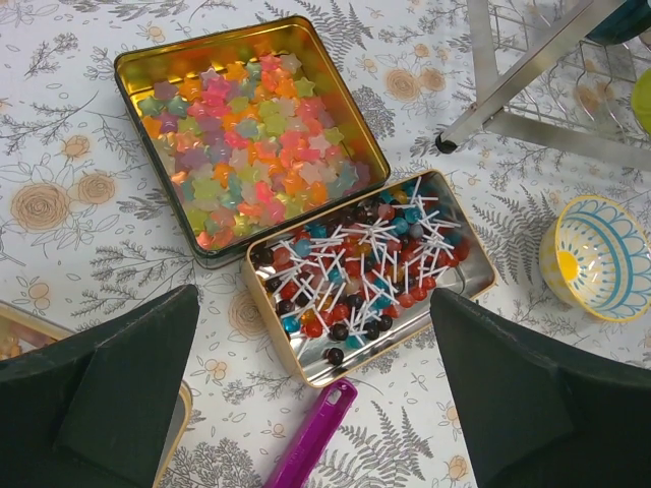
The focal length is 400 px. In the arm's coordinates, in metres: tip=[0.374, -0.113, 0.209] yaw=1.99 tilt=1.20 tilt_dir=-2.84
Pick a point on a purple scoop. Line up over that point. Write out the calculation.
Purple scoop: at (295, 467)
Spot straight below the gripper: (250, 337)
Offset right in the image ≈ 0.035 m
Offset up in the image ≈ -0.093 m
Image right, in the arm's axes = (cos(yaw), sin(yaw)) = (cos(1.99), sin(1.99)) = (-0.407, 0.913)
Image up, in the arm's axes = (-sin(yaw), cos(yaw)) = (-0.913, -0.407)
Move = offset right × image right + offset up × image up = 0.035 × (-0.407, 0.913) + (-0.093) × (-0.913, -0.407) = (0.071, 0.070) m
Goal = tip + move = (0.374, -0.113) + (0.071, 0.070) = (0.445, -0.043) m
Length of the move = √(0.071² + 0.070²) = 0.100 m
Lined up before the move (within 0.02 m)? 0.100 ≥ 0.02, so no
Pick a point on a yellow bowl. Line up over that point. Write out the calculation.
Yellow bowl: at (595, 263)
Spot straight below the gripper: (250, 337)
Offset right in the image ≈ 0.357 m
Offset up in the image ≈ 0.085 m
Image right, in the arm's axes = (cos(yaw), sin(yaw)) = (cos(1.99), sin(1.99)) = (-0.407, 0.913)
Image up, in the arm's axes = (-sin(yaw), cos(yaw)) = (-0.913, -0.407)
Move = offset right × image right + offset up × image up = 0.357 × (-0.407, 0.913) + 0.085 × (-0.913, -0.407) = (-0.223, 0.291) m
Goal = tip + move = (0.374, -0.113) + (-0.223, 0.291) = (0.151, 0.178) m
Length of the move = √((-0.223)² + 0.291²) = 0.367 m
Lined up before the move (within 0.02 m)? 0.367 ≥ 0.02, so no
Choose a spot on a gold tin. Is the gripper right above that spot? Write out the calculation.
Gold tin: at (140, 68)
Spot straight below the gripper: (250, 337)
Offset right in the image ≈ -0.105 m
Offset up in the image ≈ 0.202 m
Image right, in the arm's axes = (cos(yaw), sin(yaw)) = (cos(1.99), sin(1.99)) = (-0.407, 0.913)
Image up, in the arm's axes = (-sin(yaw), cos(yaw)) = (-0.913, -0.407)
Move = offset right × image right + offset up × image up = -0.105 × (-0.407, 0.913) + 0.202 × (-0.913, -0.407) = (-0.142, -0.178) m
Goal = tip + move = (0.374, -0.113) + (-0.142, -0.178) = (0.232, -0.291) m
Length of the move = √((-0.142)² + (-0.178)²) = 0.228 m
Lined up (within 0.02 m)? 0.228 ≥ 0.02, so no
